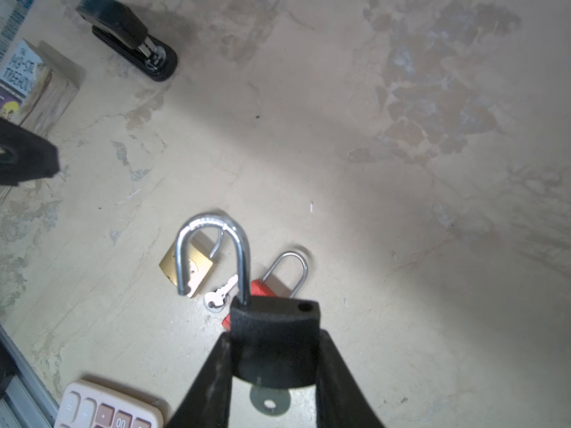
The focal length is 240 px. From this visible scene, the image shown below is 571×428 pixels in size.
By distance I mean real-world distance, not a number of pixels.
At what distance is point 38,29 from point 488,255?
0.642 metres

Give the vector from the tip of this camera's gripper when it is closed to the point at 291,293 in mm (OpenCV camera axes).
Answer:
(10, 16, 120)

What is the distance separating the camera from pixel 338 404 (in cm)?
6.4

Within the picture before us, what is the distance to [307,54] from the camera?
245 millimetres

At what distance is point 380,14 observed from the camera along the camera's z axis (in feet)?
0.766

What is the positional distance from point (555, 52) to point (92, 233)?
46.7 cm

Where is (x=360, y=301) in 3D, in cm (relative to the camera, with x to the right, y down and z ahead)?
(6.2, 6.8, 20.3)

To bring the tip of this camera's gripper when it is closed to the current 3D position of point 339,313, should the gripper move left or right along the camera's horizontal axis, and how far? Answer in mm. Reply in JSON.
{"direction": "right", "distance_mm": 50}

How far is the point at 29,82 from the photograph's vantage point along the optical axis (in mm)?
300

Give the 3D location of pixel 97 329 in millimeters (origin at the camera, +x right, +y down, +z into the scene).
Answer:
(-206, 118, 255)

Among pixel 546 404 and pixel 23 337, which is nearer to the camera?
pixel 546 404

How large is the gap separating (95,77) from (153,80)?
10.3cm

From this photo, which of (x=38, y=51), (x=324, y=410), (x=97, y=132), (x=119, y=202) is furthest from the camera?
(x=38, y=51)

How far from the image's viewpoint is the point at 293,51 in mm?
249

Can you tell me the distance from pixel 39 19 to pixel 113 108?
245 mm

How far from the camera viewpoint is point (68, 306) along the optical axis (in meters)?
0.268

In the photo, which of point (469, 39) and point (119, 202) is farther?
point (119, 202)

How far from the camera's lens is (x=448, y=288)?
0.191 meters

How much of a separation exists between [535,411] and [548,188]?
145 mm

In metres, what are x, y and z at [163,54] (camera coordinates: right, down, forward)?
(-0.144, -0.176, 0.275)

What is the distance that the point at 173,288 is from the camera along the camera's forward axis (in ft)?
0.792

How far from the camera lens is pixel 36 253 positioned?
0.953 feet

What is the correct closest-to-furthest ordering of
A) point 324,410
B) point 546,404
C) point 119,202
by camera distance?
point 324,410 → point 546,404 → point 119,202

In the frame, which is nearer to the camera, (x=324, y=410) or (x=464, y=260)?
(x=324, y=410)

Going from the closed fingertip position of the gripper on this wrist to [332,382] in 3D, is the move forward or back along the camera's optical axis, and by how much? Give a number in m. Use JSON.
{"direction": "back", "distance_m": 0.025}

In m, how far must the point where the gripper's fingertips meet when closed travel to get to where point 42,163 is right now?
0.119

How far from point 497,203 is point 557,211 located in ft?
0.117
